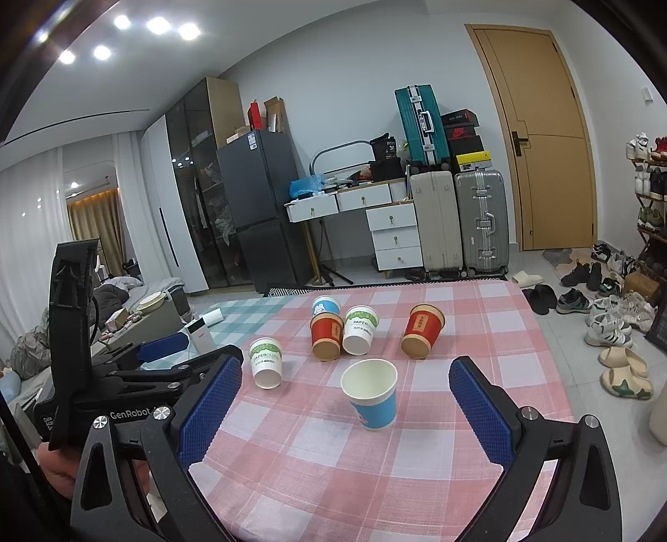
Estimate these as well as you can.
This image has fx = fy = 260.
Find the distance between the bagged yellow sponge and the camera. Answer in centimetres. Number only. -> Not in frame.
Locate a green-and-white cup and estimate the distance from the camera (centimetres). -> (266, 360), 44.1 cm
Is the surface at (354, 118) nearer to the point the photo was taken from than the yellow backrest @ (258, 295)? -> Yellow backrest not visible.
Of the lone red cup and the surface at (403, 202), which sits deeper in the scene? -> surface at (403, 202)
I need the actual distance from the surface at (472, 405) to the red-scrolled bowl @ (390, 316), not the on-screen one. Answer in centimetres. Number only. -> Not found.
